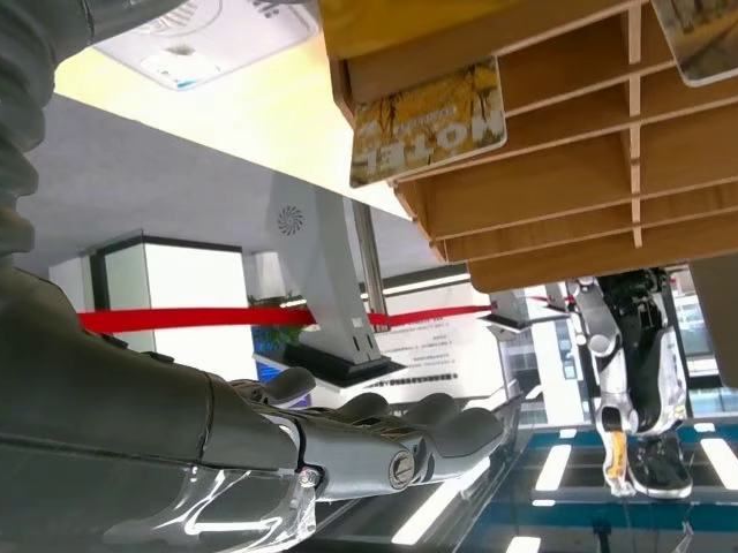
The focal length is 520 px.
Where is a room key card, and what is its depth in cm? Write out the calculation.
Position in the image: (427, 121)
Endpoints: (352, 146), (502, 100)
Span in the image = sqrt((502 - 352)^2 + (146 - 100)^2) = 157 px
Physical span ≈ 5.5 cm
Distance from the camera = focal length * physical span / span in the image = 520 * 5.5 / 157 = 18.2 cm
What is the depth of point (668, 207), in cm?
25.6
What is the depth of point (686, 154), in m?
0.23
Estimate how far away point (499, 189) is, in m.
0.26
